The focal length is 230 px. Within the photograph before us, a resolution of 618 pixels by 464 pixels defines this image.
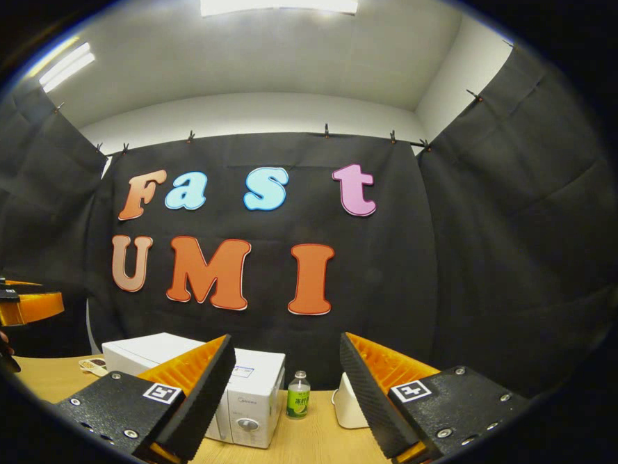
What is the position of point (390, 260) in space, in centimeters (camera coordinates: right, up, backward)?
(31.4, -12.1, -79.8)

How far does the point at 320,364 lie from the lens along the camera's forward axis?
26.27 inches

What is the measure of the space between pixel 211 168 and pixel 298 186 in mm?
424

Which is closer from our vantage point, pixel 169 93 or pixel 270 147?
pixel 270 147

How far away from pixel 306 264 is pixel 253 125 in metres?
1.476

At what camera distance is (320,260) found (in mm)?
783

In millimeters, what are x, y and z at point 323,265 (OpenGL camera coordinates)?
(53, -135, -778)

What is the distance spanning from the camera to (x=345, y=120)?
5.528 ft

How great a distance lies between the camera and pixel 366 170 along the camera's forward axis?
93.5 centimetres

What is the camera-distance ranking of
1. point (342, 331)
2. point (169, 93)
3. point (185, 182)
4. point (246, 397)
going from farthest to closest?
point (169, 93)
point (185, 182)
point (342, 331)
point (246, 397)

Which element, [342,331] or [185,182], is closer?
[342,331]

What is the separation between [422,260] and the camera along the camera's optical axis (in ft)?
2.590

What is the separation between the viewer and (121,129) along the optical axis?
1455 millimetres

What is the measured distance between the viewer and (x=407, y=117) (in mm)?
1768

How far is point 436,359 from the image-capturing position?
0.614 metres

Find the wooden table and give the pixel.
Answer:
(313, 449)

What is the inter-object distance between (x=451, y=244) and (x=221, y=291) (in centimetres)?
91.1

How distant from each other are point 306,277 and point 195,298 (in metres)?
0.426
